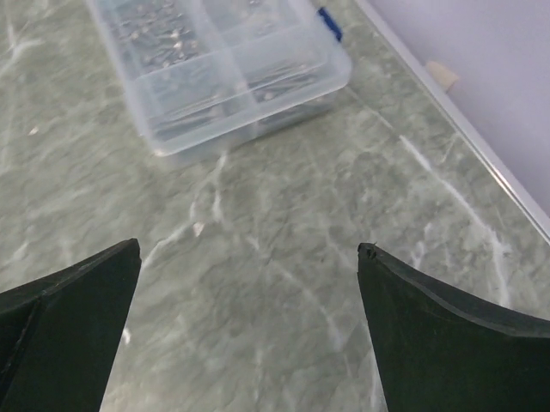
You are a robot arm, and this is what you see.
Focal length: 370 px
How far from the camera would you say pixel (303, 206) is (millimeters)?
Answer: It's roughly 245 mm from the lens.
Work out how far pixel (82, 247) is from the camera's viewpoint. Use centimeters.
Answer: Maybe 22.3 cm.
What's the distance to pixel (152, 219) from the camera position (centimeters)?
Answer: 23.3 cm, roughly.
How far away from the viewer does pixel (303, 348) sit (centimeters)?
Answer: 21.4 cm or so.
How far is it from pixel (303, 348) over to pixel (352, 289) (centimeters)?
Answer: Just about 4.6 cm.
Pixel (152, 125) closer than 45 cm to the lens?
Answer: yep
